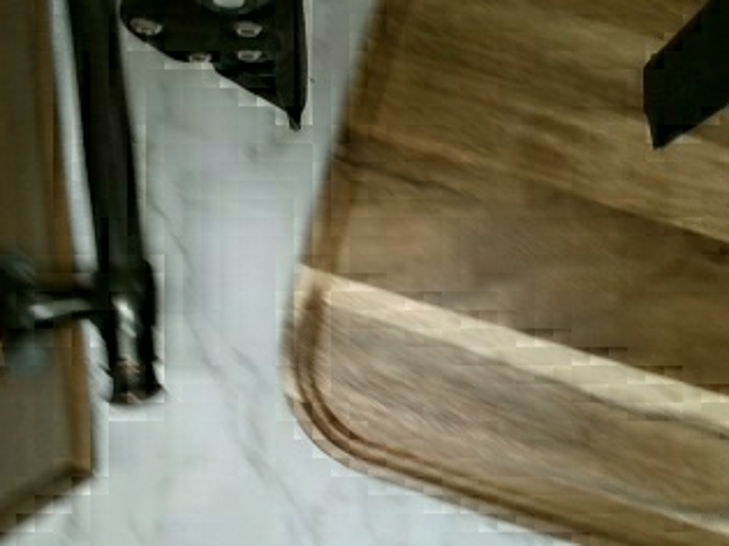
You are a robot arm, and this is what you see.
1. Depth reading at the spot at (82,382)? Give it in millimetres.
351
2. I need to know: is the spot at (510,396) over 600mm from the camera? Reply YES or NO.
NO
3. Does the spot at (575,244) sit beyond the 220mm mark from the camera? Reply YES or NO.
YES
4. From where this photo was taken, how far away is the spot at (130,528)? Give it in millimetres.
360
5. Estimate, in the real 3D scene, the distance from the spot at (82,382) to the spot at (491,503). Give it in millimetres.
211
6. How far is the spot at (491,503) from me, looking through this camera? Give it in millimetres.
357
7. What depth does the camera see the spot at (190,359) at? Give it in millimetres.
364
